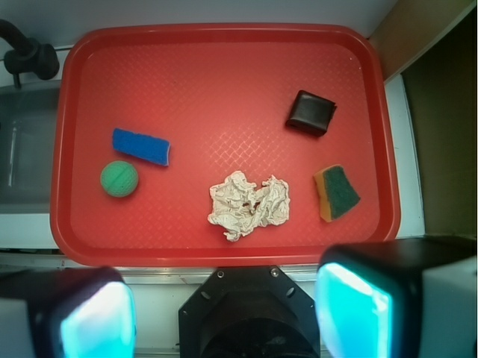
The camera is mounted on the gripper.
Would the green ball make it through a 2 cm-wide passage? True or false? False.
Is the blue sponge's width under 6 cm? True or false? True.
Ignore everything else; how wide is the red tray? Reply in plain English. roughly 41.5 cm
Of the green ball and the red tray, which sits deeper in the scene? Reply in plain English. The red tray is the more distant one.
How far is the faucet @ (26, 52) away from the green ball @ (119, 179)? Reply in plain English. Around 21.8 cm, point to point.
